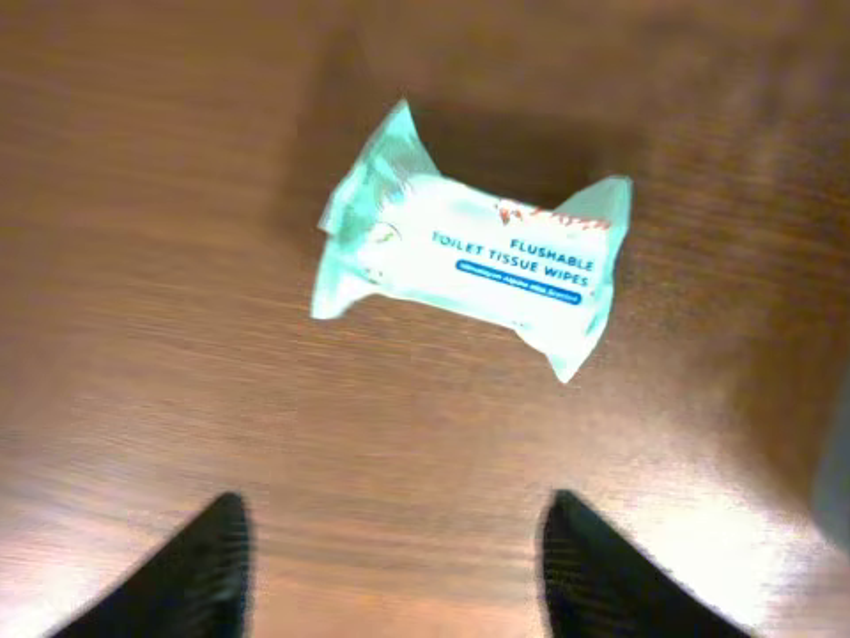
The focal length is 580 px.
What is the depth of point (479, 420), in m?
0.258
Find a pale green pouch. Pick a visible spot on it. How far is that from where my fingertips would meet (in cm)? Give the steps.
Where the fingertips would meet: at (407, 523), depth ≈ 9.5 cm
Pale green pouch: at (464, 250), depth ≈ 20.2 cm
Ahead = object depth - fingertip depth = 20.2 - 9.5 = 10.7 cm
Right of the fingertips ≈ 1.9 cm
Down from the fingertips ≈ -5.8 cm
Total distance = sqrt(ahead^2 + right^2 + down^2) = sqrt(10.7^2 + 1.9^2 + (-5.8)^2) = 12.3 cm
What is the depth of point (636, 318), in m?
0.253
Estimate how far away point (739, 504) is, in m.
0.271
